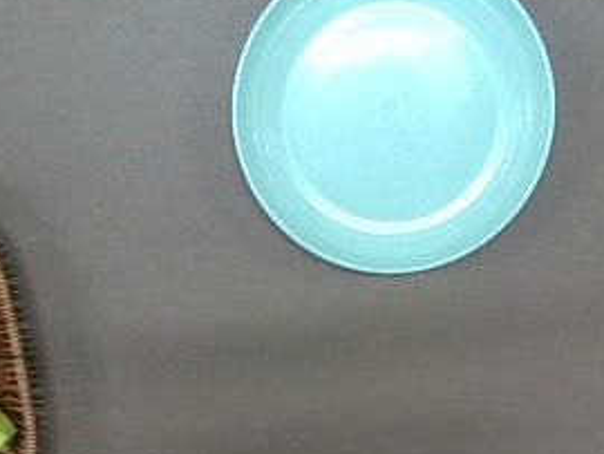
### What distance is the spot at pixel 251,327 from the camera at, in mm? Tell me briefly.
576mm from the camera.

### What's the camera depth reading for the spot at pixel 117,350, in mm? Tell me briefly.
Roughly 579mm.

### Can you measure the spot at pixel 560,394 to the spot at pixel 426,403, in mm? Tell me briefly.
Close to 92mm.

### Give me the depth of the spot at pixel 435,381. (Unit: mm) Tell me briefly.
578mm from the camera.

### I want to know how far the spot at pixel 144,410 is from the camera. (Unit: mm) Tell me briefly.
Close to 583mm.

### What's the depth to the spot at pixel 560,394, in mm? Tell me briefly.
The depth is 577mm.

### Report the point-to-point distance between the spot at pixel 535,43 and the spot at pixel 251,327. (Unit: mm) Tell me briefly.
The distance is about 253mm.

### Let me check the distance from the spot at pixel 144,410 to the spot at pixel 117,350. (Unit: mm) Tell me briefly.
Somewhere around 45mm.

